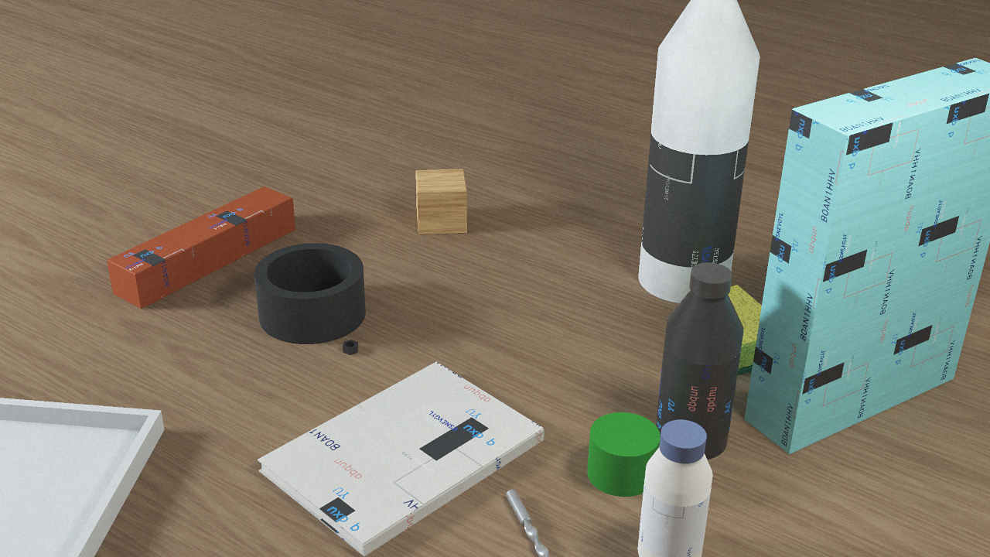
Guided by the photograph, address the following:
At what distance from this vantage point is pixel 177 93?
153.7cm

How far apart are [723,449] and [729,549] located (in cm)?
10.8

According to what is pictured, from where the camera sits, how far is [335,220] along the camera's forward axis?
1.25 metres

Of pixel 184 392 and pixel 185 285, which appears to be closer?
pixel 184 392

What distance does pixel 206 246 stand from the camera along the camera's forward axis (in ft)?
3.73

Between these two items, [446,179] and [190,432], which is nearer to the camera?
[190,432]

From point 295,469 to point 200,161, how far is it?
1.914 ft

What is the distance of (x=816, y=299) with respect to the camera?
85.5 cm

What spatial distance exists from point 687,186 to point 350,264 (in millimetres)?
313

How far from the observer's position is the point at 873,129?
799mm

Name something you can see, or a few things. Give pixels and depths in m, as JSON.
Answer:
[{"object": "cylinder", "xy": [621, 452], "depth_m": 0.870}]

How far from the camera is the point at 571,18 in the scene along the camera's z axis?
180.1 centimetres

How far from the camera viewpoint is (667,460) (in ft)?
2.56

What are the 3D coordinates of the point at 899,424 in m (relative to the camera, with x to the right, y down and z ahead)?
(0.330, 0.119, 0.965)

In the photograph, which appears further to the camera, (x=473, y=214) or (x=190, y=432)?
(x=473, y=214)

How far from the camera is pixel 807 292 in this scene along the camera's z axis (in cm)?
86.2

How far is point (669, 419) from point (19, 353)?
1.856ft

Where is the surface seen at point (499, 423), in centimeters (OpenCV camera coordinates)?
(0.3, 11.5, 94.1)
